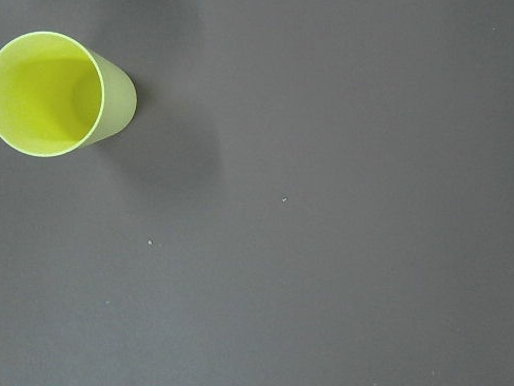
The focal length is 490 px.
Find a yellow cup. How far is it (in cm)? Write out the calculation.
Position in the image: (57, 98)
Endpoints: (24, 153), (86, 48)
Size in pixels = √((86 − 24)² + (153 − 48)²) = 122 px
True size ≈ 8.2 cm
Distance = focal length × true size / size in pixels = 490 × 8.2 / 122 = 32.9 cm
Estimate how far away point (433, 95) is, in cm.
36.0
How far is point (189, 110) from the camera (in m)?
0.373
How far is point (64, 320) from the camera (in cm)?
38.3
